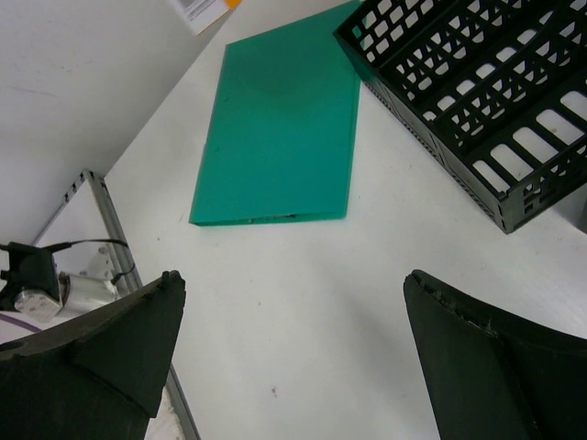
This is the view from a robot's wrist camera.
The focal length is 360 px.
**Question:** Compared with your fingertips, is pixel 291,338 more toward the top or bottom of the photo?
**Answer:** bottom

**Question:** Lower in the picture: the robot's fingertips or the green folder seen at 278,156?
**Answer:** the robot's fingertips

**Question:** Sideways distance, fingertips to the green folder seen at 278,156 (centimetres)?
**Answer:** left: 2.1

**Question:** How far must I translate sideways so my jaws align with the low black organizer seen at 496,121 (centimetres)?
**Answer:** right: 19.0

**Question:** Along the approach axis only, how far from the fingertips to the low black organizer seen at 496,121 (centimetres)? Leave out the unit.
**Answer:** 21.0

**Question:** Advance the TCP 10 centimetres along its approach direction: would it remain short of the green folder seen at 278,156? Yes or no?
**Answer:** yes

